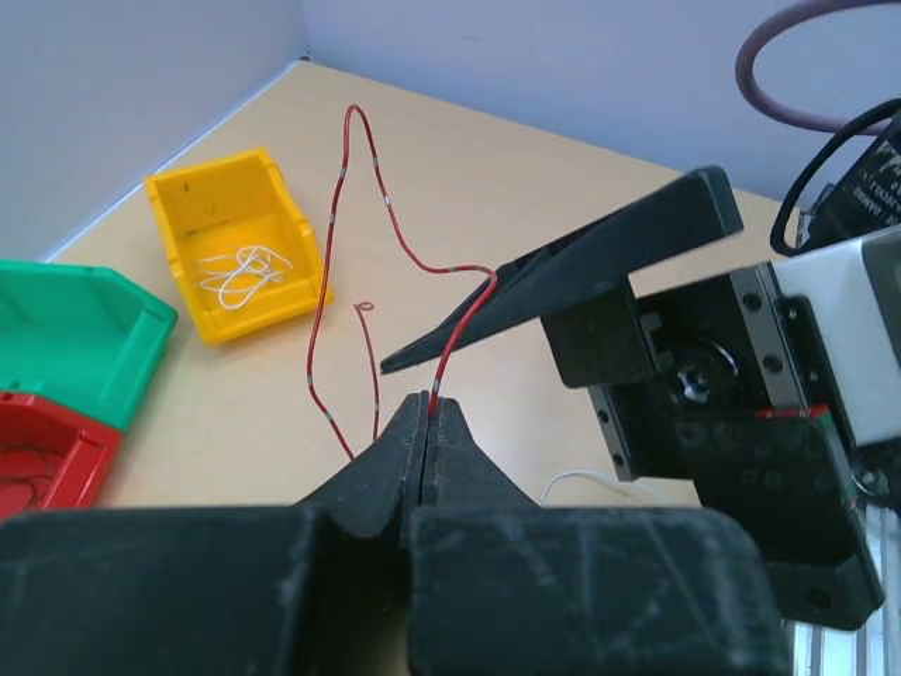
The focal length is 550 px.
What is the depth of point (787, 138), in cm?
64.4
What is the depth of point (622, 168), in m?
0.689
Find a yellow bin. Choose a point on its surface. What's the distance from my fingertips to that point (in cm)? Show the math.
Where the fingertips would meet: pixel (433, 405), depth ≈ 14.9 cm
Yellow bin: pixel (245, 261), depth ≈ 55.0 cm
Ahead = object depth - fingertip depth = 55.0 - 14.9 = 40.1 cm
Right of the fingertips ≈ -20.3 cm
Down from the fingertips ≈ -10.1 cm
Total distance = sqrt(ahead^2 + right^2 + down^2) = sqrt(40.1^2 + (-20.3)^2 + (-10.1)^2) = 46.1 cm
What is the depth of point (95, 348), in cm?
49.2
